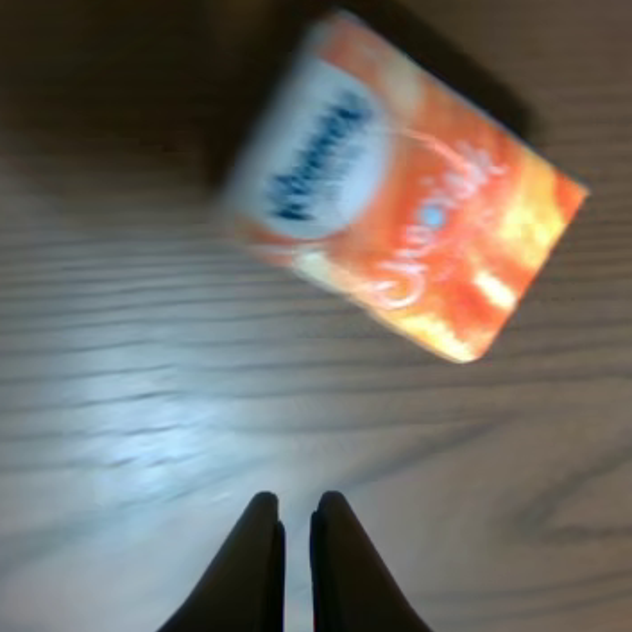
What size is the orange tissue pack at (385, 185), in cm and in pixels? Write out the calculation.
Real size ~ 7.4 cm
Endpoints: (268, 111), (533, 278)
Size in pixels = sqrt((533 - 268)**2 + (278 - 111)**2) = 313 px
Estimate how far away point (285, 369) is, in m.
0.165
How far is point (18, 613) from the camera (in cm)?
17.4
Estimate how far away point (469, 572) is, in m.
0.209
